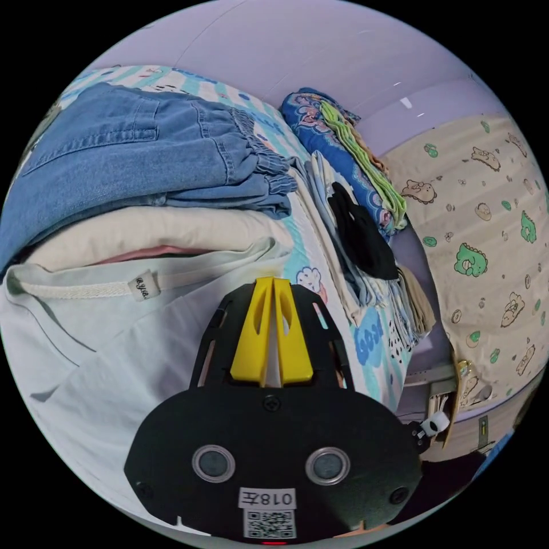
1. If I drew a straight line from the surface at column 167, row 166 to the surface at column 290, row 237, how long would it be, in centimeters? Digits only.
17.7
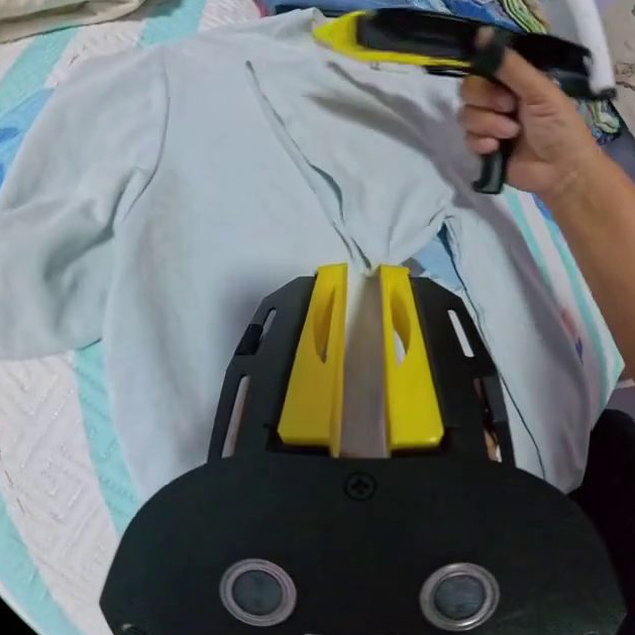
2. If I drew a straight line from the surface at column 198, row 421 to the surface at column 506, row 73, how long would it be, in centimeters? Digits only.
28.5
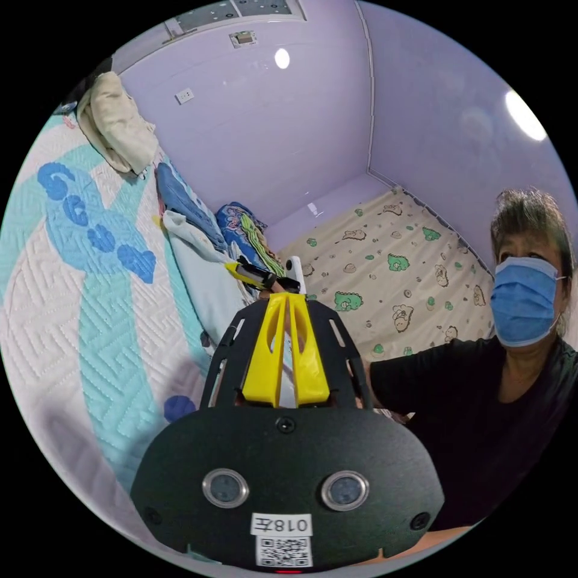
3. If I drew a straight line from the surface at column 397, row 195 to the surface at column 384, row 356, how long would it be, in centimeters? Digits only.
202.5
